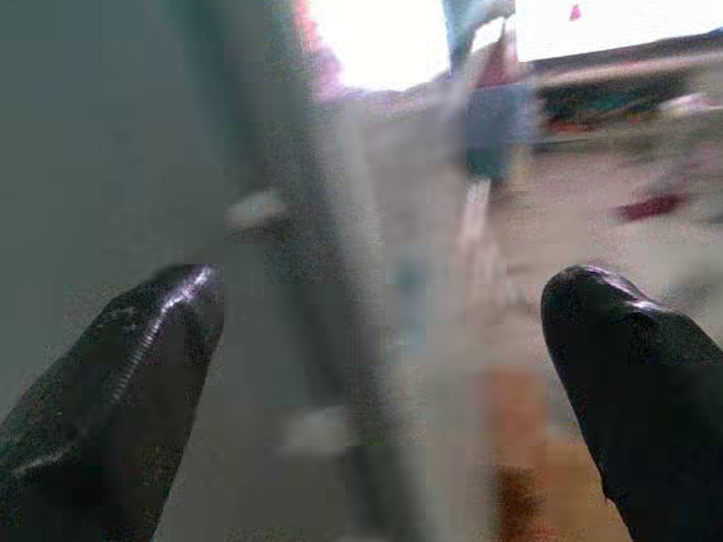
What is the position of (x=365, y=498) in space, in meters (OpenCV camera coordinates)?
(0.003, 0.143, 0.324)

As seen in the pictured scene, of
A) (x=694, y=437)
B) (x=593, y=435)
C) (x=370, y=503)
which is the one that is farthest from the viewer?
(x=370, y=503)

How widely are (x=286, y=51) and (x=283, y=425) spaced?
19.7 centimetres

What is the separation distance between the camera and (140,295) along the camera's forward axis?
7.8 centimetres

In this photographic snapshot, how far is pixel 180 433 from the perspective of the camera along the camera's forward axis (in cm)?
7.8

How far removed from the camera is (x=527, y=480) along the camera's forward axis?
0.797m

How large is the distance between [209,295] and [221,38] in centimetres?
13.4

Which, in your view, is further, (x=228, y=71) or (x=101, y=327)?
(x=228, y=71)

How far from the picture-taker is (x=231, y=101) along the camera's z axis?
200mm

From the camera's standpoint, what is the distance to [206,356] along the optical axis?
91 millimetres

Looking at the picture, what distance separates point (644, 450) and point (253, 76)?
178mm

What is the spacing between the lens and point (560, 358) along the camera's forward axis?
0.315 feet

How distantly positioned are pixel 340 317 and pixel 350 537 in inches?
7.50

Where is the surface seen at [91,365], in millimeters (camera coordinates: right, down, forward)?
(-34, 12, 64)

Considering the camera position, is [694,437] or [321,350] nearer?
[694,437]

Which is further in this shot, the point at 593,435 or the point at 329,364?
the point at 329,364

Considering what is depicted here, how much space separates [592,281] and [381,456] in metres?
0.236

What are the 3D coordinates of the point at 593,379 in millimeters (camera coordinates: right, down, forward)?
(37, 17, 83)

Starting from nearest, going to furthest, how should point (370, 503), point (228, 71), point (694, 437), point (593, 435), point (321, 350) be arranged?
1. point (694, 437)
2. point (593, 435)
3. point (228, 71)
4. point (321, 350)
5. point (370, 503)

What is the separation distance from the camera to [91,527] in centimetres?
6.0

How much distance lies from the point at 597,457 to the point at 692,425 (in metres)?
0.023

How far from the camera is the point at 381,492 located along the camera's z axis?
1.044 ft

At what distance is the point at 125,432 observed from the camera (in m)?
0.062
